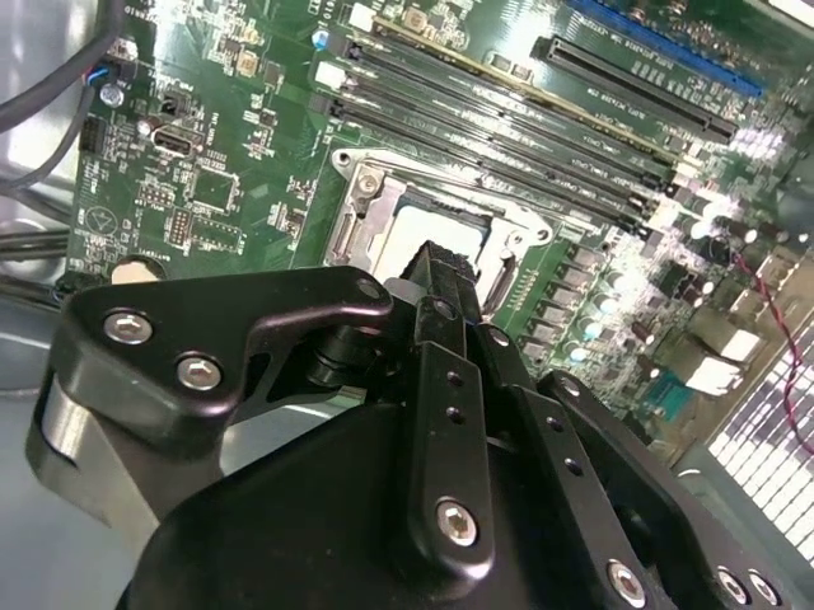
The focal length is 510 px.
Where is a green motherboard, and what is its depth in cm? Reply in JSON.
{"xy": [594, 149], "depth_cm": 21.2}
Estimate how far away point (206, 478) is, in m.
0.070
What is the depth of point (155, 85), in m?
0.187
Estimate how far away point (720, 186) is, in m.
0.228
